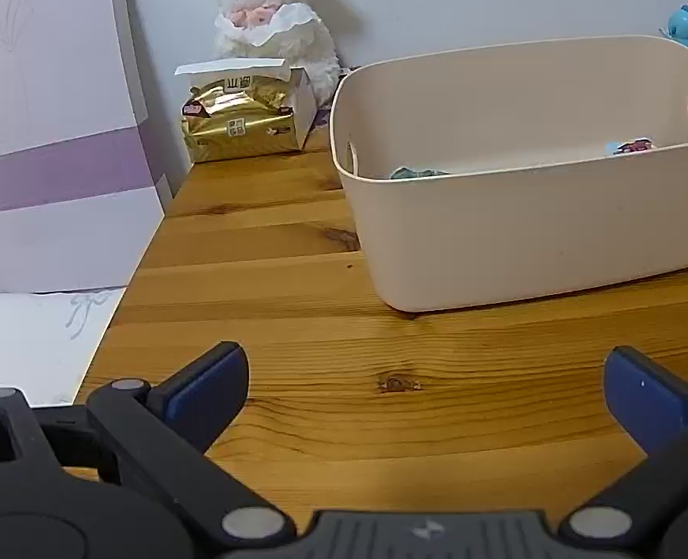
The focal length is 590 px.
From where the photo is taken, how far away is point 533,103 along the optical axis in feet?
1.611

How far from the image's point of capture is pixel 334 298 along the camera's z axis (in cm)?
44.9

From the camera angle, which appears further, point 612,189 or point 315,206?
point 315,206

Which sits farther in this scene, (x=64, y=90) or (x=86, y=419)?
(x=64, y=90)

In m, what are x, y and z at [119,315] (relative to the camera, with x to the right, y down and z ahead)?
(-0.192, 0.034, 0.480)

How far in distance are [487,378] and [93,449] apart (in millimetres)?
298

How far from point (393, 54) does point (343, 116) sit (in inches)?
15.21

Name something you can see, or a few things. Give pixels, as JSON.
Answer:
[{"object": "green crumpled packet", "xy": [416, 174]}]

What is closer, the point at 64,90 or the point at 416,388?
the point at 416,388

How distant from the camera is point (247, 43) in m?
0.661

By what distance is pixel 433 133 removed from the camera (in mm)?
508

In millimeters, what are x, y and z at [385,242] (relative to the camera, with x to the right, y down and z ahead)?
(25, -23, 363)

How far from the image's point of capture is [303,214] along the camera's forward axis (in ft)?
1.779

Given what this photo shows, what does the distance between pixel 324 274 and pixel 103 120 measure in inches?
19.97

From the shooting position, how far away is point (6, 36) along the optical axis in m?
0.734

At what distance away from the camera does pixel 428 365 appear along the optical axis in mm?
379

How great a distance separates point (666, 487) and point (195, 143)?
25.29 inches

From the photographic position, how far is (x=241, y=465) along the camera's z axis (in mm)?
348
